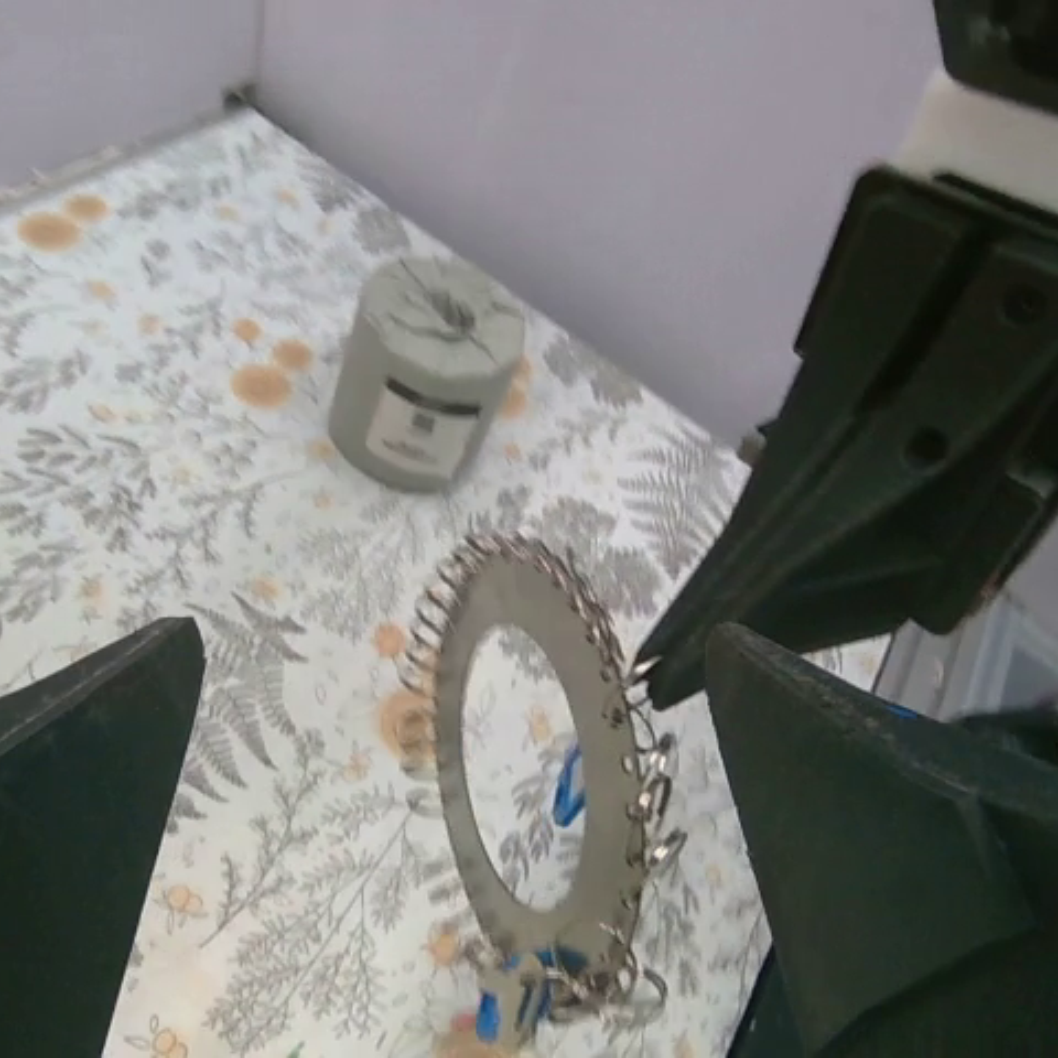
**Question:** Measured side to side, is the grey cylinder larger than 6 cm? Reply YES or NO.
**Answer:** YES

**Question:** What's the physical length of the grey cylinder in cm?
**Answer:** 15.0 cm

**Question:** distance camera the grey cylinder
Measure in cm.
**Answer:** 51.3 cm

